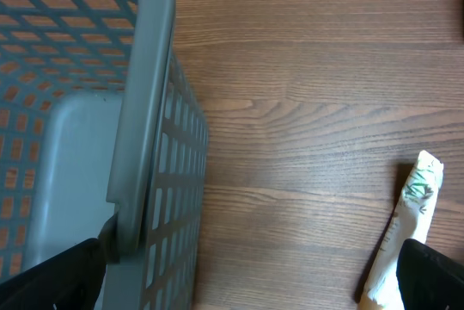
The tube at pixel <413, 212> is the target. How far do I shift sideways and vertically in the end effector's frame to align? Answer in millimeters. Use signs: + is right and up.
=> 196, -130
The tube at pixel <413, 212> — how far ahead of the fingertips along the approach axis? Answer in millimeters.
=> 192
